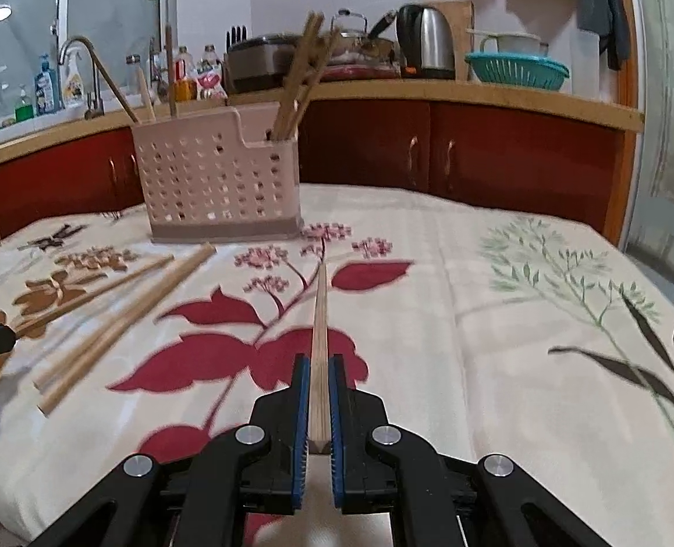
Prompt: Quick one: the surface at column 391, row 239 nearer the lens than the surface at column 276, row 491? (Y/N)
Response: N

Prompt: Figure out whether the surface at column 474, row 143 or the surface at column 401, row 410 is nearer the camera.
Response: The surface at column 401, row 410

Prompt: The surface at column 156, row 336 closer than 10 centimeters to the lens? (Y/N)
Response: N

